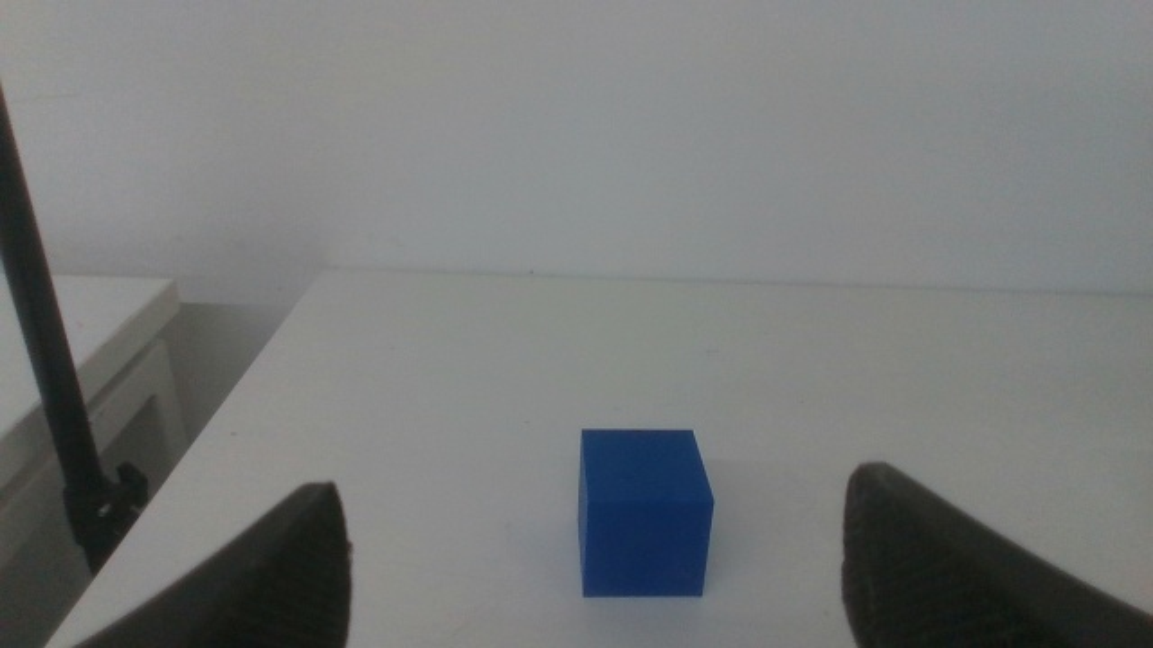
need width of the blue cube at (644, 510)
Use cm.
5.2 cm

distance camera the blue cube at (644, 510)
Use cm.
32.0 cm

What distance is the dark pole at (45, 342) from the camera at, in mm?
439 mm

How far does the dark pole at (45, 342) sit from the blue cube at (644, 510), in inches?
13.4 in

